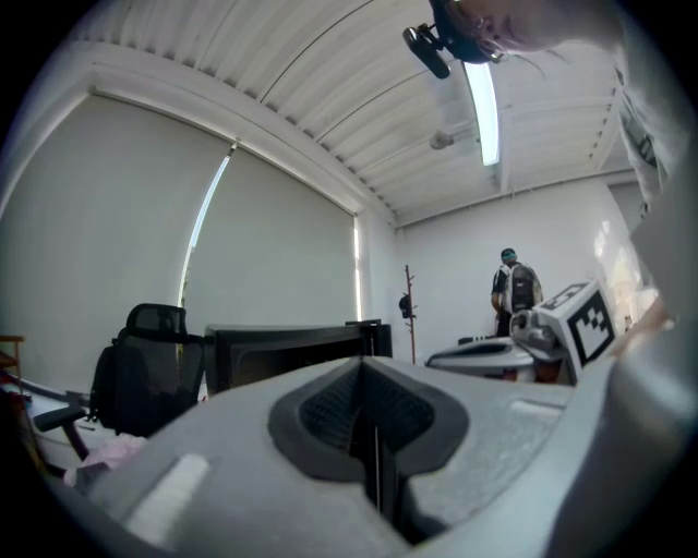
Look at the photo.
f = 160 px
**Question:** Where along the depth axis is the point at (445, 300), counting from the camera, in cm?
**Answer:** 233.4 centimetres

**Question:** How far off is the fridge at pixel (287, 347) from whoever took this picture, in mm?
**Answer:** 269 millimetres

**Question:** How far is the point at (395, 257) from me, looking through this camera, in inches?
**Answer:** 105.2 inches

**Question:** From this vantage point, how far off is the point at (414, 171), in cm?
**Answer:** 187.0 centimetres

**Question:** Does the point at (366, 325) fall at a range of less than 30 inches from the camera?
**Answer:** yes

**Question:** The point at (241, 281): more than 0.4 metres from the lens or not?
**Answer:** yes

